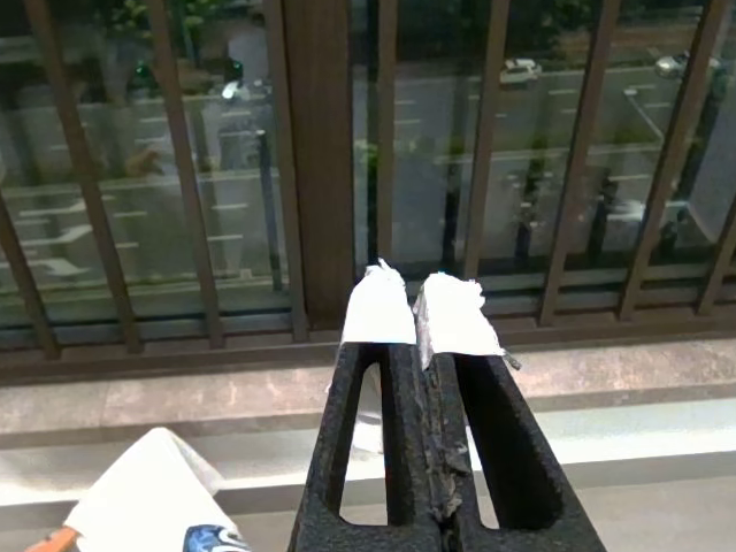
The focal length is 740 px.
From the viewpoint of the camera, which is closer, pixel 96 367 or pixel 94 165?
pixel 94 165

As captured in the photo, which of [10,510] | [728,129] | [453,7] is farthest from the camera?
[10,510]

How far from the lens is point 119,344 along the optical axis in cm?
113.1

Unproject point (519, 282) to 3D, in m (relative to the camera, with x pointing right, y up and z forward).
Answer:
(0.230, -0.010, 1.145)

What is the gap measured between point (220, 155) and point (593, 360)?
0.634 m

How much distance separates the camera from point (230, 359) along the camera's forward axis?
3.704ft

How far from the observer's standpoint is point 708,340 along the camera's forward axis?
117.0 centimetres

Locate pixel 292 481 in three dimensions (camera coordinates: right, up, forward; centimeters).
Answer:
(-12.6, -34.2, 122.7)

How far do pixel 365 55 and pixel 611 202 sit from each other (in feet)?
1.367

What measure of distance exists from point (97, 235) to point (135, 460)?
1.017 ft

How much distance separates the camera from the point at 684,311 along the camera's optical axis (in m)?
1.153

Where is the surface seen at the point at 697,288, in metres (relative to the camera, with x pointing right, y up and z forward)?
(0.508, -0.019, 1.164)

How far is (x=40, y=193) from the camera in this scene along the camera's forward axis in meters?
0.970

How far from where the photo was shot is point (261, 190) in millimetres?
1009

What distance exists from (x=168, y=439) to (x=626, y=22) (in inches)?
29.54

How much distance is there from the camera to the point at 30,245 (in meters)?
1.025

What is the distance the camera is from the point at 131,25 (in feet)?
2.763

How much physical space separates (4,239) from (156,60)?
335 millimetres

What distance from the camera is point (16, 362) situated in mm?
1108

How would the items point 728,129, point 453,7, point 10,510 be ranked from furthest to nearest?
1. point 10,510
2. point 728,129
3. point 453,7

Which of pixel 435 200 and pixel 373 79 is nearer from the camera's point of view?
pixel 373 79

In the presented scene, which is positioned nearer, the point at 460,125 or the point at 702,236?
the point at 460,125

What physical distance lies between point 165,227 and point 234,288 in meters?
0.146
